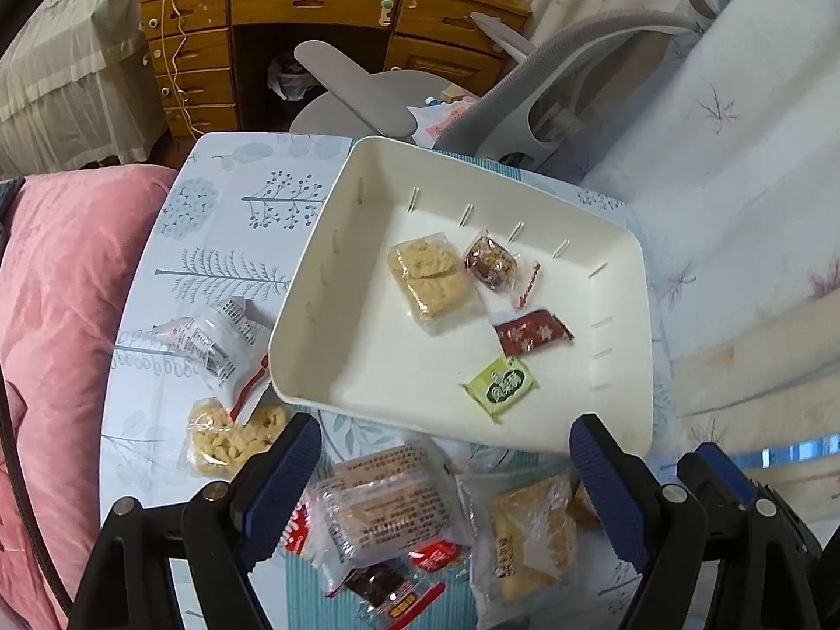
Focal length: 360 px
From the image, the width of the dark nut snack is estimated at 0.06 m.
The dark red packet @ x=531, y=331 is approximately 0.04 m in width.
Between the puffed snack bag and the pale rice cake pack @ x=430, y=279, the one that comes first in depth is the puffed snack bag.
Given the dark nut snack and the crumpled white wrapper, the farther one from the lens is the dark nut snack.
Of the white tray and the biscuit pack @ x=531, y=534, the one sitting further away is the white tray.
